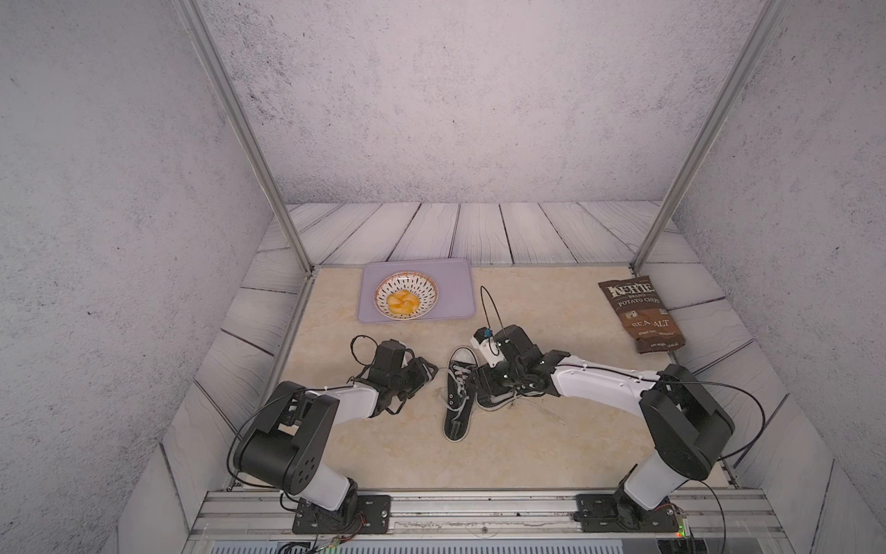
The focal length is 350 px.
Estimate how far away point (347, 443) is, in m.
0.85
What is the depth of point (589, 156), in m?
0.96
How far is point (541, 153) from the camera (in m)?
0.96
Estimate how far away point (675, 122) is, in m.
0.90
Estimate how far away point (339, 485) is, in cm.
62.8
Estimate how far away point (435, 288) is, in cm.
112.3
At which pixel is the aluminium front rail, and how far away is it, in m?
(413, 514), 0.757 m
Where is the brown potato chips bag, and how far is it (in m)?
(654, 331), 1.021 m
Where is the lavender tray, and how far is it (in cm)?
(425, 287), 115.2 cm
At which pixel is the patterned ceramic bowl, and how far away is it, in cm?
(401, 295), 110.6 cm
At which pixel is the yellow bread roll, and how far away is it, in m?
(401, 302), 1.082 m
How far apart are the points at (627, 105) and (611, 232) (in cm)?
41.1
